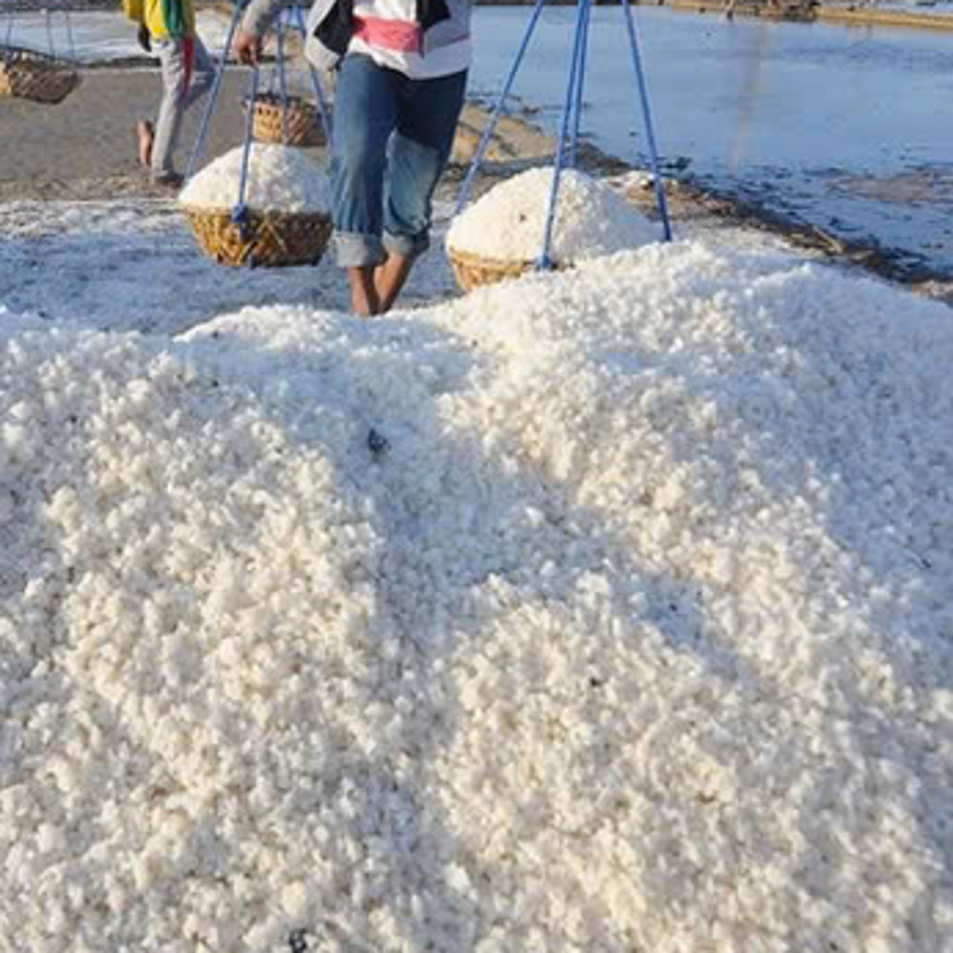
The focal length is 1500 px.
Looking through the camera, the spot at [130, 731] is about 2.2m away.
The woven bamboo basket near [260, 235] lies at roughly 4.9m from the camera.
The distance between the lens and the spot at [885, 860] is 2.0m.
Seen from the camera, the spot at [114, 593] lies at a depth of 2.3m.
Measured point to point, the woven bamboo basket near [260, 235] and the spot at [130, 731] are 2.9m apart.
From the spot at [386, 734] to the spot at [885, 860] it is 0.7m.
